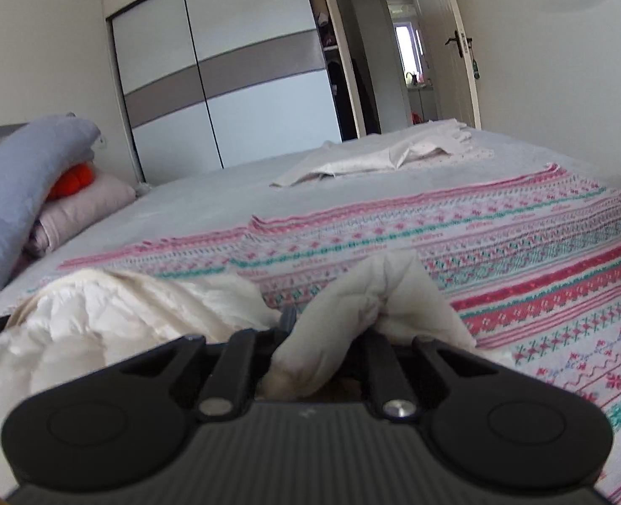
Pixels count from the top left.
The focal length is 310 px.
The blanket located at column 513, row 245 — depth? ~280 millimetres
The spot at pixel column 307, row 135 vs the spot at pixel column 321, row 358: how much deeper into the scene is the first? ~1899 millimetres
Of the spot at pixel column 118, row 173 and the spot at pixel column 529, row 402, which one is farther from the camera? the spot at pixel column 118, row 173
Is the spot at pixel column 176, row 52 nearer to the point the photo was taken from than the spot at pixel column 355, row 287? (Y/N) N
